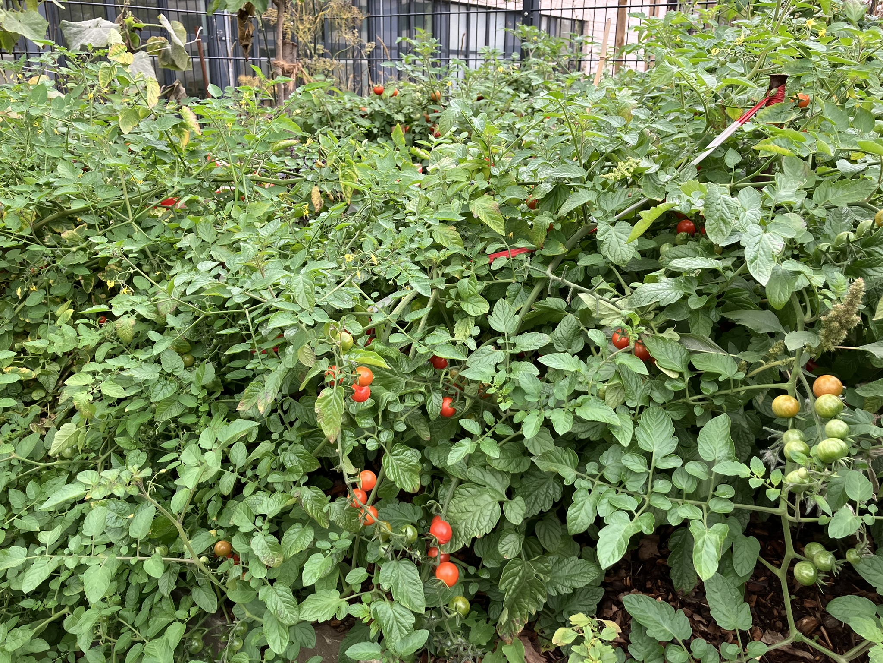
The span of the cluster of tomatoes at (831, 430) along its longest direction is 0.116 m.
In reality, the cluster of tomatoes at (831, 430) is 0.076 m wide.
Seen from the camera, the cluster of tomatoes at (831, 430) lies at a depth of 0.668 m.
